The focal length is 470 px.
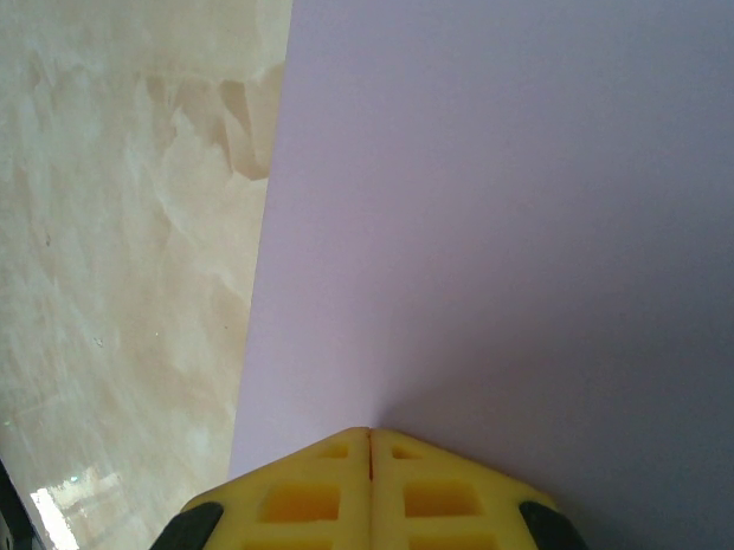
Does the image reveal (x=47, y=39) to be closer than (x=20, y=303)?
Yes

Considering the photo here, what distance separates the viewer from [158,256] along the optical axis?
5.53 inches

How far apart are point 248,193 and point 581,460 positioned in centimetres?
8.6

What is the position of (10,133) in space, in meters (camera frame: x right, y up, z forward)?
(-0.165, 0.066, 0.213)

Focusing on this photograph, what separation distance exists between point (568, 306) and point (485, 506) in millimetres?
30

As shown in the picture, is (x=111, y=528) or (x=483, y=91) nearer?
(x=483, y=91)

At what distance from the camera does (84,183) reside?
16.8 centimetres

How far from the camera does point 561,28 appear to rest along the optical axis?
6.3cm

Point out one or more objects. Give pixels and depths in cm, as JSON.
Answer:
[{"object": "sheet", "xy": [509, 226], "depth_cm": 7.1}]

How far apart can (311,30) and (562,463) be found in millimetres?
89

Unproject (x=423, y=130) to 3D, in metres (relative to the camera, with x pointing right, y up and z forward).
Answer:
(0.009, 0.024, 0.078)

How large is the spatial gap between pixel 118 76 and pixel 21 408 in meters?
0.222

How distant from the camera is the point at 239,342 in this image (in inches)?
4.71

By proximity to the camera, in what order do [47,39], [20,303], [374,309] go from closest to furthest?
[374,309] < [47,39] < [20,303]

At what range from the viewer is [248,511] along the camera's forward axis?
6.2 centimetres

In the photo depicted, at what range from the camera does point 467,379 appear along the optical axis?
7.9cm

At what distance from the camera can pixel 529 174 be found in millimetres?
68

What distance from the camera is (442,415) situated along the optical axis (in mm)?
83
